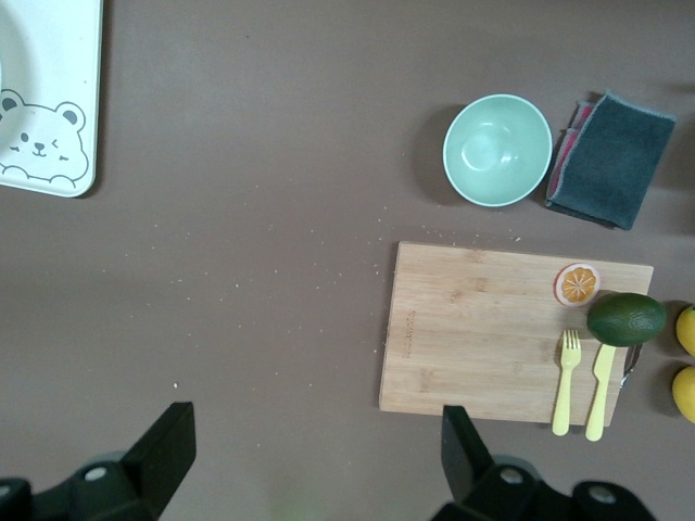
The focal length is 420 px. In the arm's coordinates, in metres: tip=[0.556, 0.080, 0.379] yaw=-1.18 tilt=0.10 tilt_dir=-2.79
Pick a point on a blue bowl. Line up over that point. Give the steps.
Blue bowl: pixel (497, 143)
Going straight down, the gripper lands at: (339, 244)
Gap right in the picture ≈ 0.188 m
Gap up in the picture ≈ 0.122 m
Picture right, in the arm's axes = (cos(yaw), sin(yaw)) = (cos(-1.18), sin(-1.18)) = (0.381, -0.925)
Picture up, in the arm's axes = (-sin(yaw), cos(yaw)) = (0.925, 0.381)
Move = gap right · picture right + gap up · picture up = 0.188 · (0.381, -0.925) + 0.122 · (0.925, 0.381) = (0.184, -0.127) m
Goal = tip + move = (0.556, 0.080) + (0.184, -0.127) = (0.740, -0.047) m
Length of the move = √(0.184² + (-0.127)²) = 0.224 m
Lined up before moving (within 0.02 m)? 0.224 ≥ 0.02, so no
